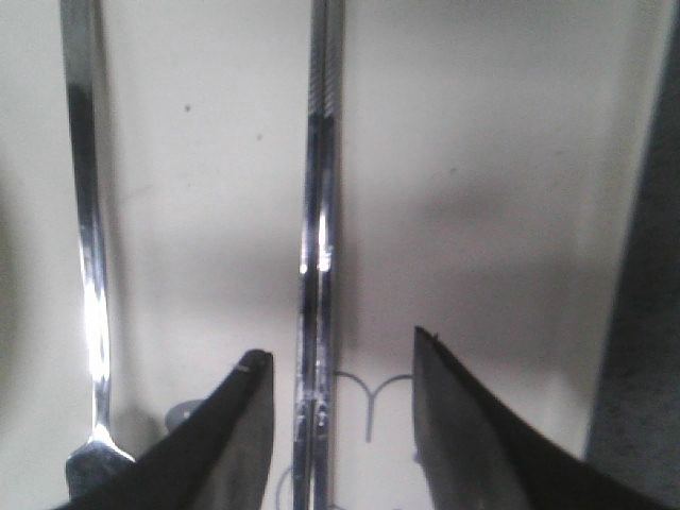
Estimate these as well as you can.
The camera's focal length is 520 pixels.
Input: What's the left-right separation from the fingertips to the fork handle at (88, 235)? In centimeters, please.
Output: 7.8 to the left
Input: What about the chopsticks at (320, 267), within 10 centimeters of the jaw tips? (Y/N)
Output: Y
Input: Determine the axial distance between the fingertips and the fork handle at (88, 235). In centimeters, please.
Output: 5.1
